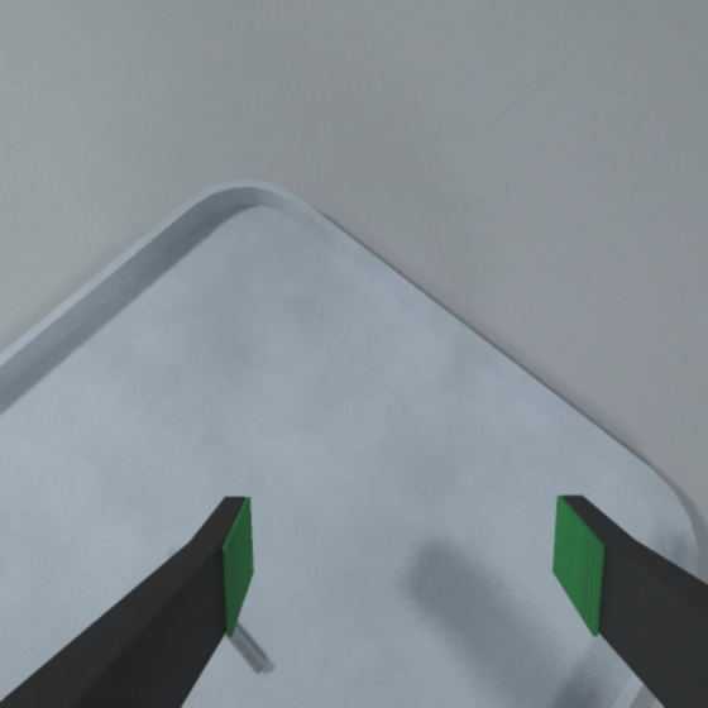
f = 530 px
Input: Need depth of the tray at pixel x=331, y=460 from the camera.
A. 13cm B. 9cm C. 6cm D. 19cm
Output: D.
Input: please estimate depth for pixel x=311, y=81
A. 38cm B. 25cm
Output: B.
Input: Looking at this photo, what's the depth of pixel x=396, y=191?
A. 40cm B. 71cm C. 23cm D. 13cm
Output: C.
